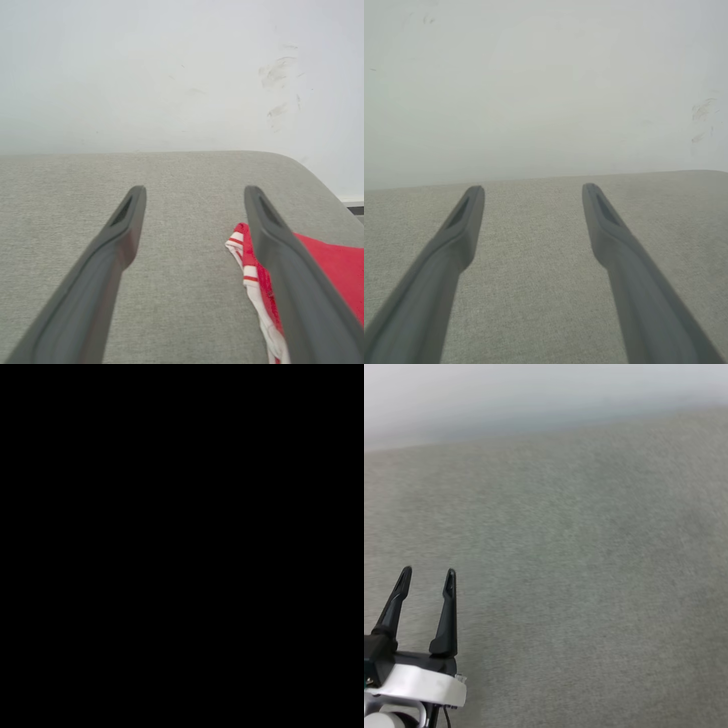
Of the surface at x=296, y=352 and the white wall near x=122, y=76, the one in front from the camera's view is the surface at x=296, y=352.
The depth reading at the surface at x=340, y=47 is 0.529 metres.
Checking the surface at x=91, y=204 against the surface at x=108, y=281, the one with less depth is the surface at x=108, y=281.
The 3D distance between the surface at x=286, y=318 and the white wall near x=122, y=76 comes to 0.566 metres.
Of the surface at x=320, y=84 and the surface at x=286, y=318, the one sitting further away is the surface at x=320, y=84.
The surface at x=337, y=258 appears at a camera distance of 0.233 metres.
